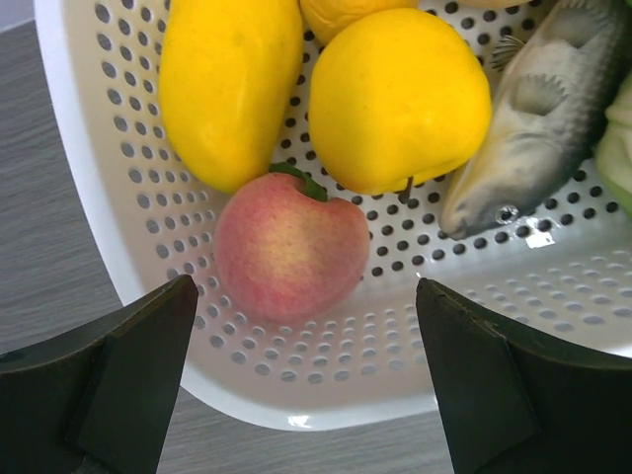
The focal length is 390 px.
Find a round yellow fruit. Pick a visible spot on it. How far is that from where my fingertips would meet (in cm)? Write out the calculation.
Where the fingertips would meet: pixel (308, 286), depth ≈ 14.9 cm
Round yellow fruit: pixel (400, 99), depth ≈ 14.5 cm
Forward = object depth - fingertip depth = 14.5 - 14.9 = -0.4 cm
Right of the fingertips ≈ 3.5 cm
Down from the fingertips ≈ -7.1 cm
Total distance = √(forward² + right² + down²) = √((-0.4)² + 3.5² + (-7.1)²) = 7.9 cm
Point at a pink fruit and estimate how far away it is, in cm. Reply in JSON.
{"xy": [290, 251], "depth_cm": 15.3}
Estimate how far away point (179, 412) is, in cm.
24.9
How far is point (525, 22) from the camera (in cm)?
19.8
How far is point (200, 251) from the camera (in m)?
0.193
